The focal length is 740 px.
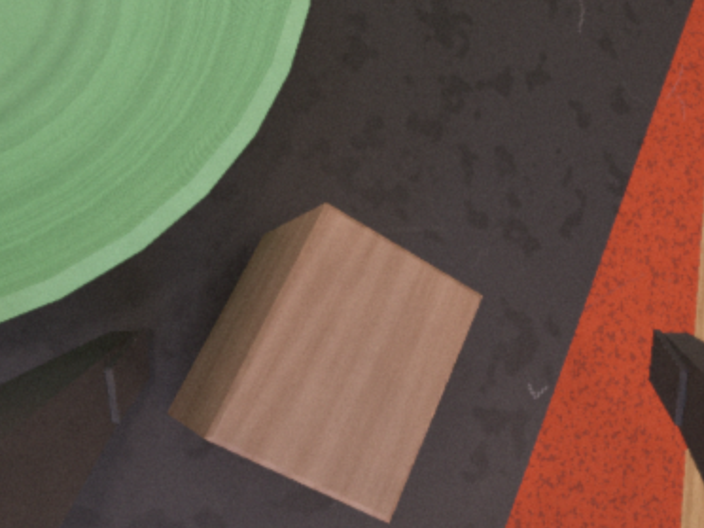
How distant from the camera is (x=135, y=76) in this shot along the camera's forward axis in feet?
0.454

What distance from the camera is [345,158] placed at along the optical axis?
0.543 ft

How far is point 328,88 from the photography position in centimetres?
16.6

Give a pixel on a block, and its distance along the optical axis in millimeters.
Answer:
(330, 358), 116 millimeters

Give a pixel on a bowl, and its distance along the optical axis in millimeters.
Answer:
[31,19], 141 millimeters

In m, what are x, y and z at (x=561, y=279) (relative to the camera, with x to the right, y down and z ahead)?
(0.053, 0.004, 0.183)

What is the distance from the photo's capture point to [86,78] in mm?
141

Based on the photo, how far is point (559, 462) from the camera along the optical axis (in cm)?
18.1

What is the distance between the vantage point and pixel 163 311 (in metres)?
0.149

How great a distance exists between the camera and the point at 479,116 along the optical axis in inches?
7.05

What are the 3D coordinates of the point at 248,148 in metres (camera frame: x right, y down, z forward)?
(-0.022, -0.025, 0.158)

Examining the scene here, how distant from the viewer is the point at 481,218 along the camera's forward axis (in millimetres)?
177
